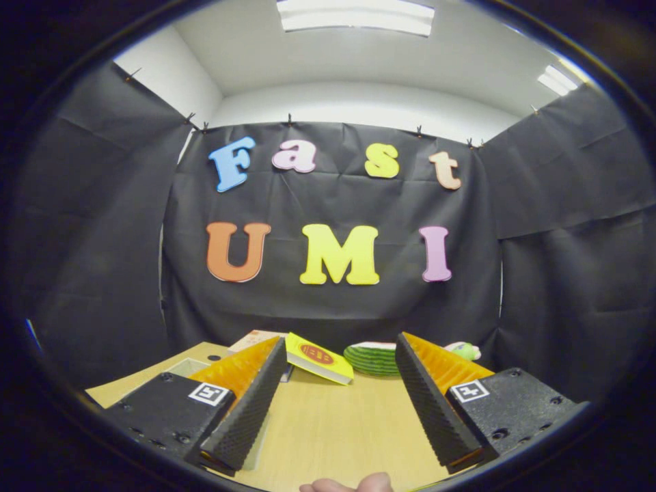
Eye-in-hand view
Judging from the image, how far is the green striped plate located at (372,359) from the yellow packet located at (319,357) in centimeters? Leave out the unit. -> 17.5
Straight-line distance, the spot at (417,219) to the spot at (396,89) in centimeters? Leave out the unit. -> 133.9
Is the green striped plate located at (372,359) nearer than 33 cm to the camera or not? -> No
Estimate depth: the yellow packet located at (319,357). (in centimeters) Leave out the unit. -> 62.7
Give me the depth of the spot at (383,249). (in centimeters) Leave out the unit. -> 99.7
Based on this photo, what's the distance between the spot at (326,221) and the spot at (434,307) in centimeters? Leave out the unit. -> 69.9
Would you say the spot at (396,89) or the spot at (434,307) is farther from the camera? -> spot at (396,89)
